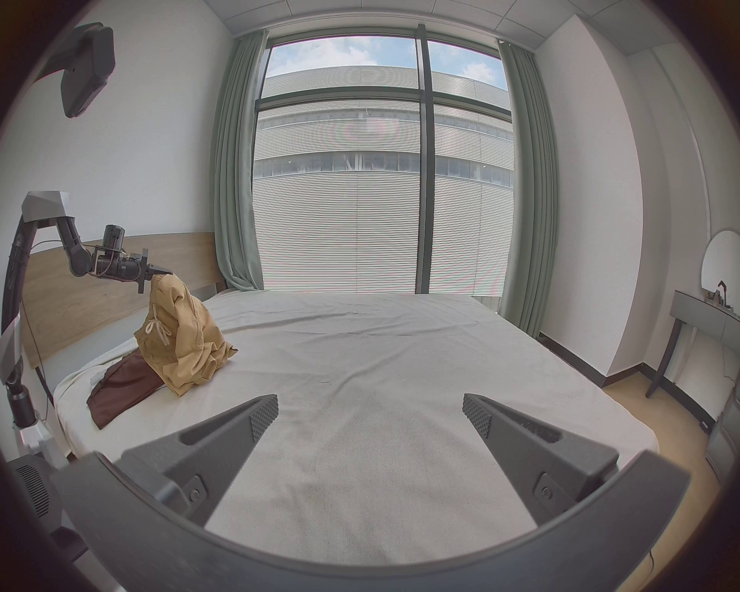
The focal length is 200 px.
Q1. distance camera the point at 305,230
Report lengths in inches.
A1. 57.7

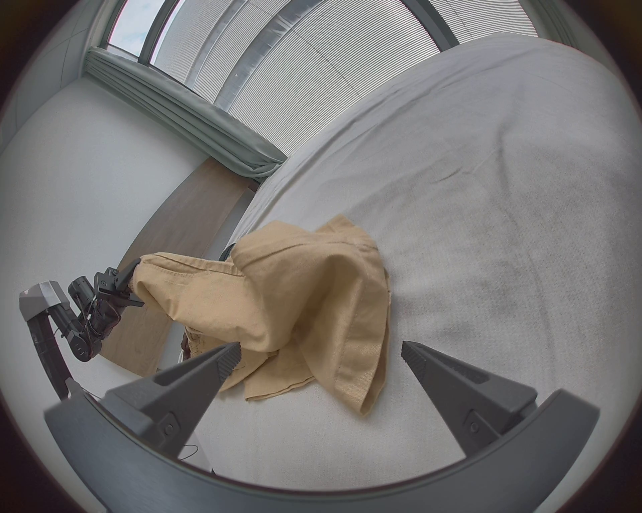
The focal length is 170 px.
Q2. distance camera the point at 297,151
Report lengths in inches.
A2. 40.0

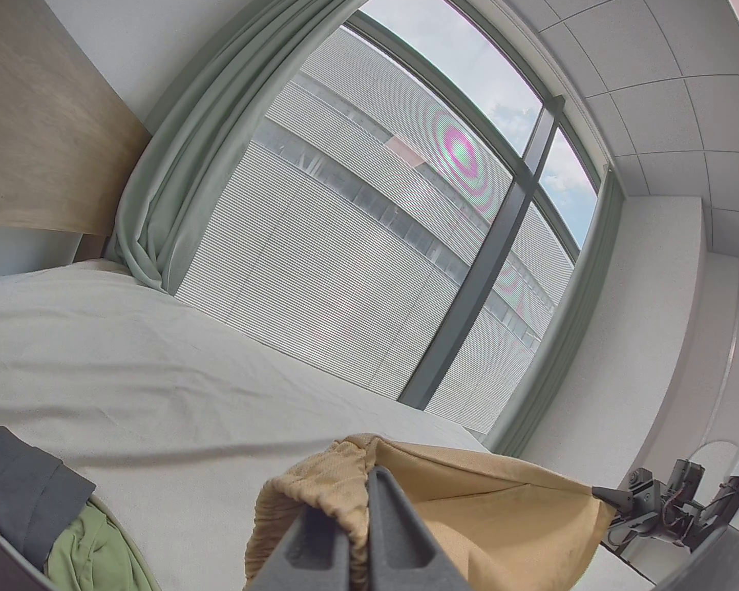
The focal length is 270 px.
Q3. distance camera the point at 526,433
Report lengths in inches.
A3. 63.6

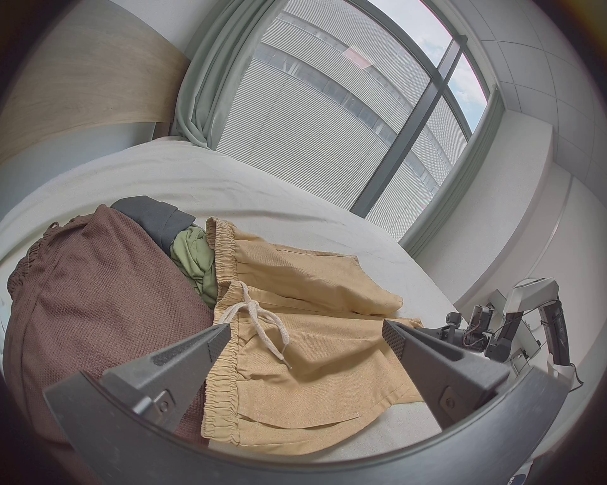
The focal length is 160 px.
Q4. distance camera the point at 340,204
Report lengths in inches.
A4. 57.7

